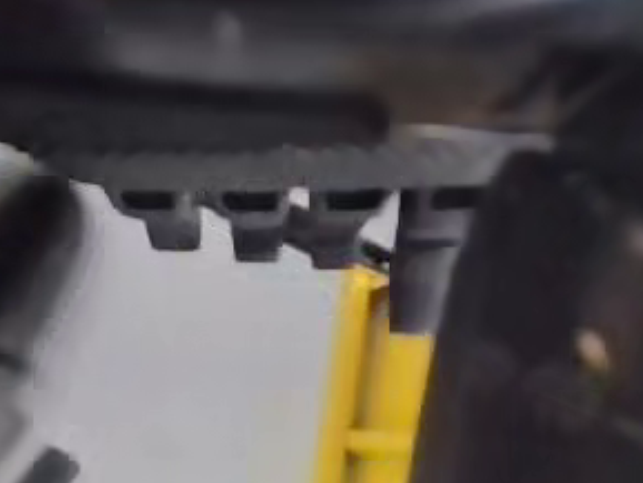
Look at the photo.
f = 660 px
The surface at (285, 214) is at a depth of 11cm.
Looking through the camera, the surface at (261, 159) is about 7cm away.
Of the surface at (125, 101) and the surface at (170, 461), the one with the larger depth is the surface at (170, 461).
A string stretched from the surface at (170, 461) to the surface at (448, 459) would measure 60cm.
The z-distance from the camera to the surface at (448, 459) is 6cm.
